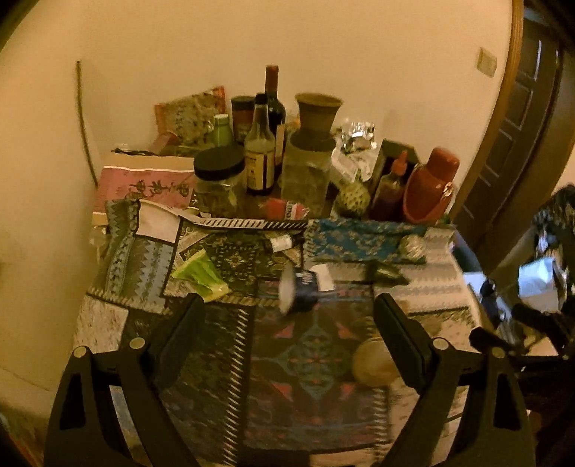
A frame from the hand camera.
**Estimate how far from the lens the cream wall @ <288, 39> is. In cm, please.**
42.8

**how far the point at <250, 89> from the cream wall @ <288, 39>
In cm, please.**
17.9

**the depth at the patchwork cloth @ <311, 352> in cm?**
29.0

